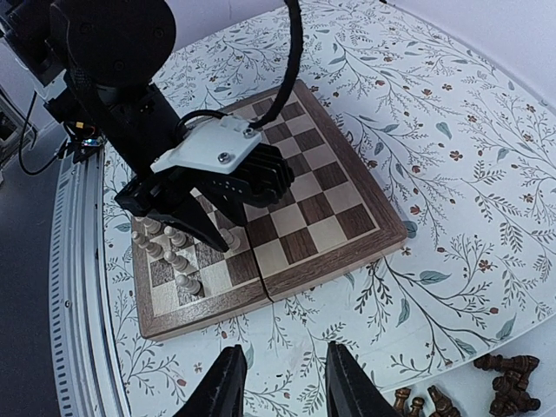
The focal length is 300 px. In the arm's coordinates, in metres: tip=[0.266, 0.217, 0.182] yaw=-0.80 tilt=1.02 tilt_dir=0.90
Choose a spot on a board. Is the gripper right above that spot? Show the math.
Board: pixel (334, 223)
Where the gripper would land: (323, 366)
Error right in the picture ≈ 0.023 m
Error up in the picture ≈ 0.131 m
Picture right, in the arm's axes = (cos(yaw), sin(yaw)) = (cos(-0.80), sin(-0.80)) = (0.697, -0.717)
Picture up, in the arm's axes = (-sin(yaw), cos(yaw)) = (0.717, 0.697)
Move = error right * picture right + error up * picture up = 0.023 * (0.697, -0.717) + 0.131 * (0.717, 0.697) = (0.110, 0.075) m
Target = tip + move = (0.266, 0.217) + (0.110, 0.075) = (0.376, 0.292) m
Distance to move = sqrt(0.110^2 + 0.075^2) = 0.133 m
Lined up (within 0.02 m)? 0.133 >= 0.02, so no
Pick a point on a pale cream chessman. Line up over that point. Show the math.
Pale cream chessman: pixel (140, 239)
Where the gripper would land: (323, 366)
Error right in the picture ≈ -0.173 m
Error up in the picture ≈ 0.119 m
Picture right, in the arm's axes = (cos(yaw), sin(yaw)) = (cos(-0.80), sin(-0.80)) = (0.697, -0.717)
Picture up, in the arm's axes = (-sin(yaw), cos(yaw)) = (0.717, 0.697)
Move = error right * picture right + error up * picture up = -0.173 * (0.697, -0.717) + 0.119 * (0.717, 0.697) = (-0.035, 0.207) m
Target = tip + move = (0.266, 0.217) + (-0.035, 0.207) = (0.231, 0.424) m
Distance to move = sqrt((-0.035)^2 + 0.207^2) = 0.210 m
Lined up already (within 0.02 m)? 0.210 >= 0.02, so no
